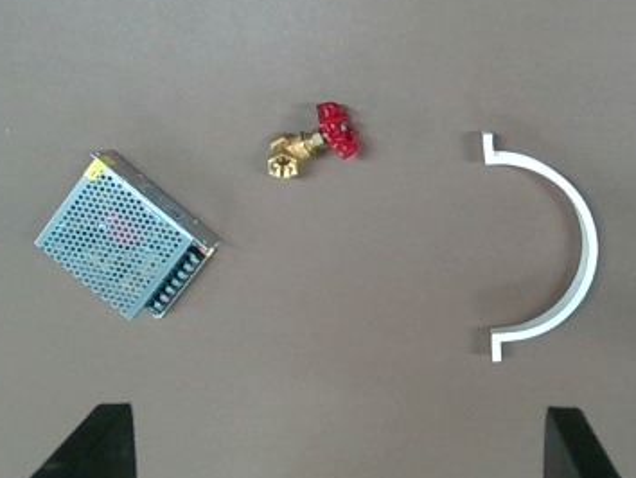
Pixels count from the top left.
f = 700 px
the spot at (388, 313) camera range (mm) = 633
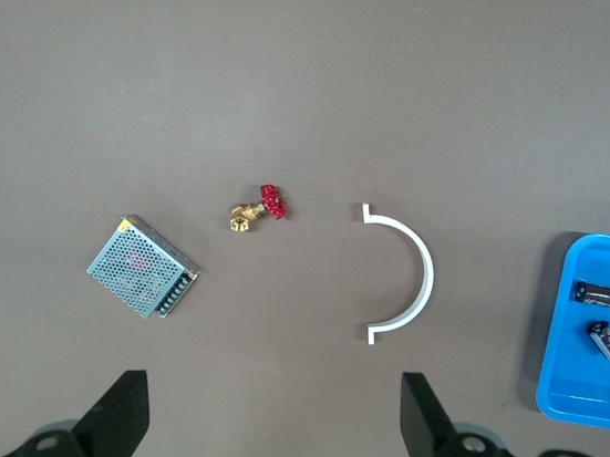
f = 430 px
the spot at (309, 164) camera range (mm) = 600
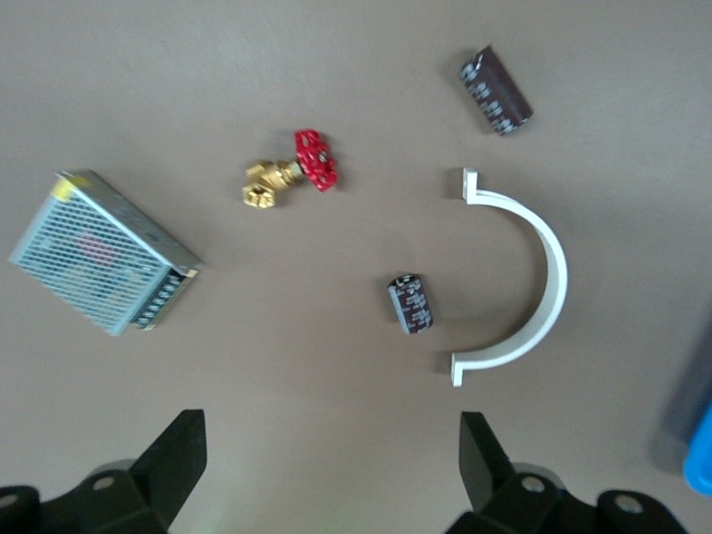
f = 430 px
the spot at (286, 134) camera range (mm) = 364
